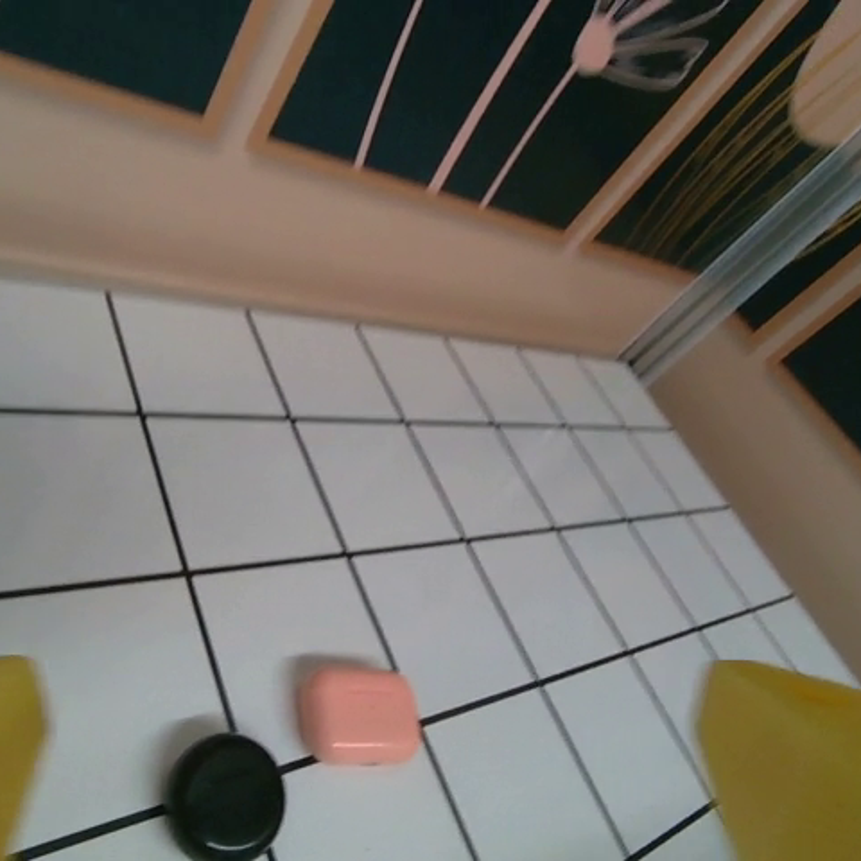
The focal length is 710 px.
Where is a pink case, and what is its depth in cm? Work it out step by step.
Pixel: (357, 713)
Edges: (300, 715), (417, 715)
Apparent size = 417 - 300 = 117 px
True size ≈ 5.8 cm
Depth = focal length · true size / apparent size = 710 · 5.8 / 117 = 35.2 cm
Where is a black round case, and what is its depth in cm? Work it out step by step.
Pixel: (226, 791)
Edges: (165, 796), (284, 796)
Apparent size = 284 - 165 = 119 px
True size ≈ 4.7 cm
Depth = focal length · true size / apparent size = 710 · 4.7 / 119 = 28.0 cm
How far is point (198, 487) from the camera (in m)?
0.387
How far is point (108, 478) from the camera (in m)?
0.361
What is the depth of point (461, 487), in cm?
50.9
